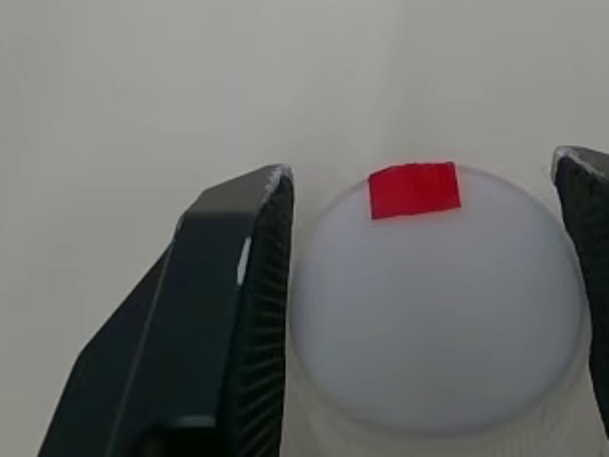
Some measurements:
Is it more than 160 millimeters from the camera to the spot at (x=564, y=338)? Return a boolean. false
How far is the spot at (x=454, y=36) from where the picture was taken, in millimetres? roughly 141 millimeters
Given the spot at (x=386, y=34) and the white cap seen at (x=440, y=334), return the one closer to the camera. the white cap seen at (x=440, y=334)
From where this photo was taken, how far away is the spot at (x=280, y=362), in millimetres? roughly 88 millimeters
